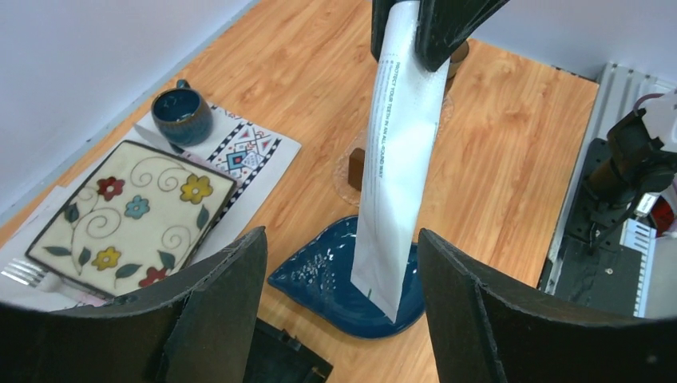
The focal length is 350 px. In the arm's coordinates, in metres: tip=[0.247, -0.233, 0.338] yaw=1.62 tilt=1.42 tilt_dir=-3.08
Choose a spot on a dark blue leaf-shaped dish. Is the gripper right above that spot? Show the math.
Dark blue leaf-shaped dish: pixel (311, 277)
Where the gripper would land: (349, 337)
Gap right in the picture ~ -0.048 m
Gap up in the picture ~ 0.073 m
Picture right, in the arm's axes = (cos(yaw), sin(yaw)) = (cos(1.62), sin(1.62)) = (-0.049, 0.999)
Picture up, in the arm's axes = (-sin(yaw), cos(yaw)) = (-0.999, -0.049)
Move = gap right * picture right + gap up * picture up = -0.048 * (-0.049, 0.999) + 0.073 * (-0.999, -0.049) = (-0.071, -0.052) m
Goal = tip + move = (0.247, -0.233) + (-0.071, -0.052) = (0.176, -0.285) m
Distance to move = sqrt((-0.071)**2 + (-0.052)**2) = 0.088 m
Lined up (within 0.02 m)? 0.088 >= 0.02, so no
